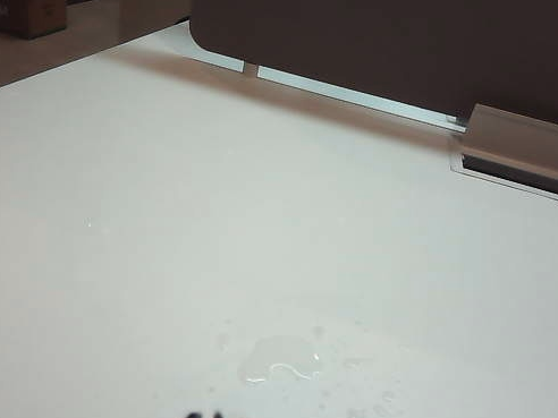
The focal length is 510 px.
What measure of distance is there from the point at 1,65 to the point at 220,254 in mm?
2251

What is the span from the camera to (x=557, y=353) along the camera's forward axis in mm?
364

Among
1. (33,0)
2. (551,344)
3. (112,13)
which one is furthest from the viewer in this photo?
(112,13)

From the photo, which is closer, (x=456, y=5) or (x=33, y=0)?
(x=456, y=5)

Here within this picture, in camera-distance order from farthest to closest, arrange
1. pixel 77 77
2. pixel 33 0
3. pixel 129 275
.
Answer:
pixel 33 0 → pixel 77 77 → pixel 129 275

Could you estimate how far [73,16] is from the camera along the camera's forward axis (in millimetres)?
3117

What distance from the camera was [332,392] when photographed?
11.48 inches

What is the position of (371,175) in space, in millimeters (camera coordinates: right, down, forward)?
(100, -37, 567)

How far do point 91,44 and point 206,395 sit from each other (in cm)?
276.2

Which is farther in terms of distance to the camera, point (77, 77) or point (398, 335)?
point (77, 77)

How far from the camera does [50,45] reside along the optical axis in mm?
2558

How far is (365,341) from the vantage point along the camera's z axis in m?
0.335

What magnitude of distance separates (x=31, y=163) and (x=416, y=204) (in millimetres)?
365

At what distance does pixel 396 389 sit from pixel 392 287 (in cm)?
10.2

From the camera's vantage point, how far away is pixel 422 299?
38.6cm

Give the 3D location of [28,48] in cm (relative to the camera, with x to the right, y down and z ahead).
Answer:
(-120.1, -77.3, 246.5)

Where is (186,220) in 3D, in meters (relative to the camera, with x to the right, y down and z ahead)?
(-0.075, 0.009, 0.415)

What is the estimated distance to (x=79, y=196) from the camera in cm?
41.4

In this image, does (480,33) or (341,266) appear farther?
(480,33)

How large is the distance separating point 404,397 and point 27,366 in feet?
0.688

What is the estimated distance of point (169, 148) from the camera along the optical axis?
20.55 inches

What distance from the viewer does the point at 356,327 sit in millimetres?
344

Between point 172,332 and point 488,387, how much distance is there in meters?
0.196
